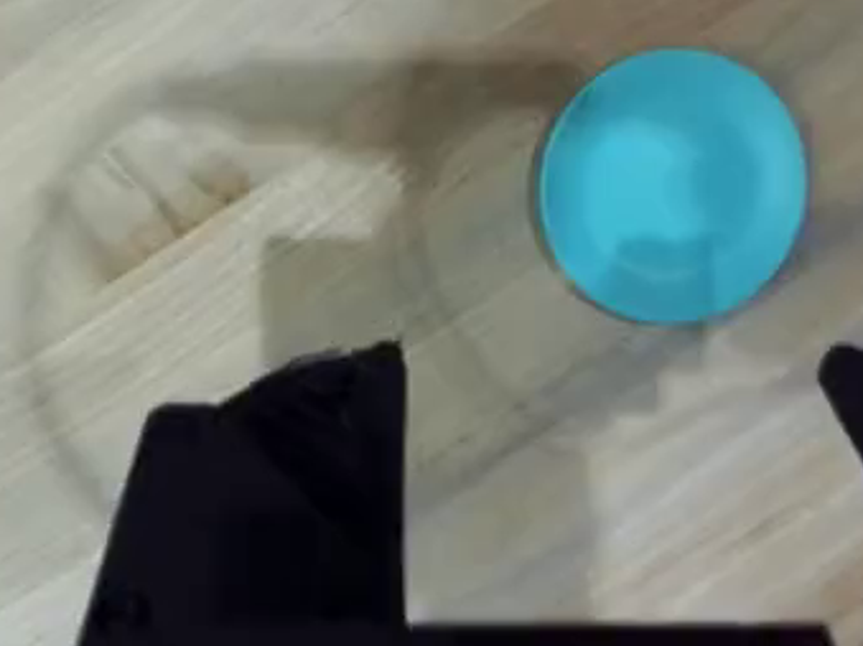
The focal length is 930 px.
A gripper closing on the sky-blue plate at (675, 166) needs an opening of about 11.5 centimetres.
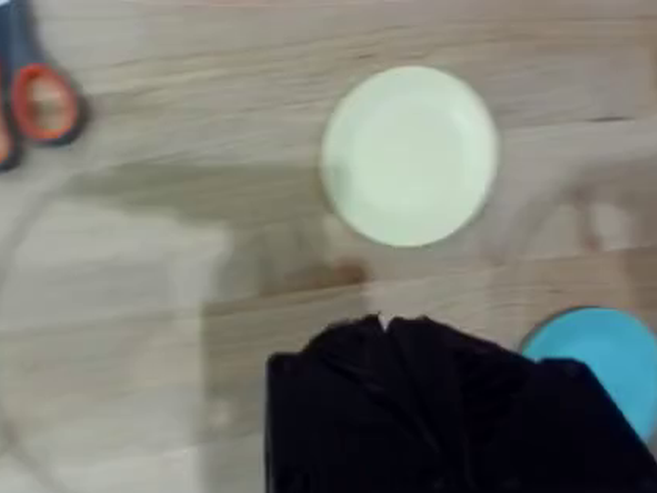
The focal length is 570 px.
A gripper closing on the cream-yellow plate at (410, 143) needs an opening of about 11.9 centimetres.
